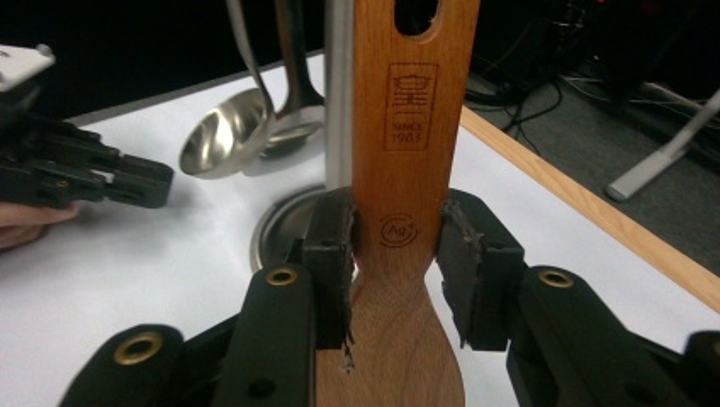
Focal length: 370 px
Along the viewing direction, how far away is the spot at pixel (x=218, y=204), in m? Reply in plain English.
The spot at pixel (x=218, y=204) sits 0.351 m from the camera.
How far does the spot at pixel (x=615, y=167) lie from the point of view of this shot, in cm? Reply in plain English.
From the lens, the spot at pixel (x=615, y=167) is about 138.9 cm away.
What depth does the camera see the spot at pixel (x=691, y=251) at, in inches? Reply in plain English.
Looking through the camera, the spot at pixel (x=691, y=251) is about 45.4 in away.
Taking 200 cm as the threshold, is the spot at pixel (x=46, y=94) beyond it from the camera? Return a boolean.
False
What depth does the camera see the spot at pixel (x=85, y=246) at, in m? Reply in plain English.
Along the camera's viewing axis, the spot at pixel (x=85, y=246) is 0.312 m out.
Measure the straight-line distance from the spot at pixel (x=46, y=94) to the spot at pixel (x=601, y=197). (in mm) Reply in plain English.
Between the spot at pixel (x=46, y=94) and the spot at pixel (x=601, y=197), the distance is 1775 mm.
